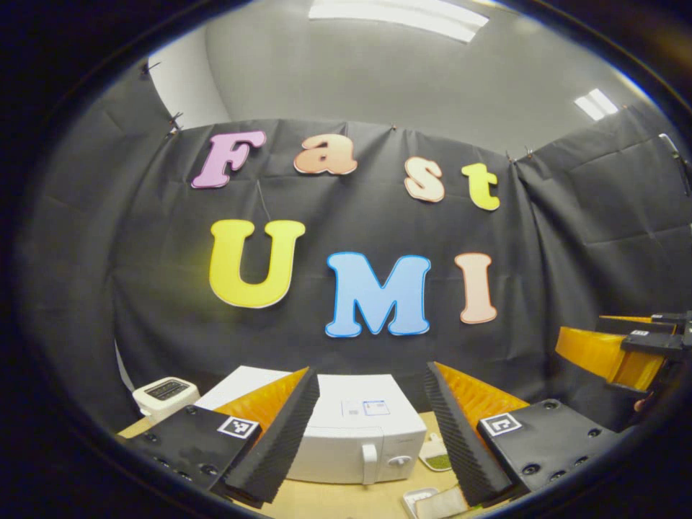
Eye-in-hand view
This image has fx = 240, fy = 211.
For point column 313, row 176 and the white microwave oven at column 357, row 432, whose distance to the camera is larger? Point column 313, row 176.
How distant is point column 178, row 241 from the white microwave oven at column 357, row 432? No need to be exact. 0.89 meters.
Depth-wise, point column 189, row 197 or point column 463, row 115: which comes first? Point column 189, row 197.
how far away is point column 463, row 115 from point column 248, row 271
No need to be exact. 2.36 meters.
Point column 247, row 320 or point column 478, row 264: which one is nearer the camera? Point column 247, row 320.
